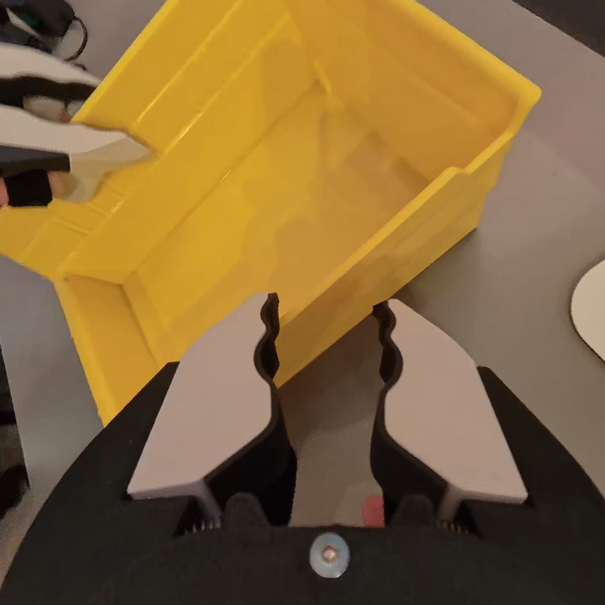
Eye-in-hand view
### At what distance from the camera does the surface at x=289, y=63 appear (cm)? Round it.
About 27 cm from the camera.

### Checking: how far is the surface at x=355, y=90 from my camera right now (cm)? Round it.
Somewhere near 24 cm.

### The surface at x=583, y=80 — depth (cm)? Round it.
The surface at x=583, y=80 sits about 20 cm away.

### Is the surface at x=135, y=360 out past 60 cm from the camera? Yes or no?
No

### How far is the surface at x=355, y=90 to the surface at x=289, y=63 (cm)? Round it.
They're about 7 cm apart.

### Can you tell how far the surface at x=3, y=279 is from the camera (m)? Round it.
Roughly 0.45 m from the viewpoint.

